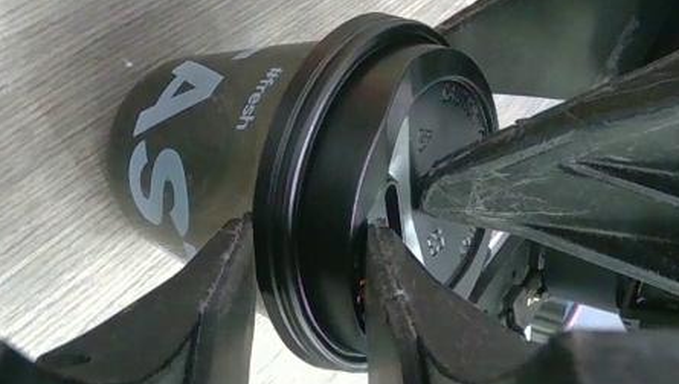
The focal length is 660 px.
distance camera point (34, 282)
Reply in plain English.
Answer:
Looks like 19.9cm.
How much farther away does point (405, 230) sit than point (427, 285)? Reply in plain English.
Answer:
Point (405, 230) is 5.0cm farther back.
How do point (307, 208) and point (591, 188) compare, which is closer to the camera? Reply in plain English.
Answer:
Should be point (307, 208).
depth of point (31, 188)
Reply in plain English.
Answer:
It's about 19.3cm away.
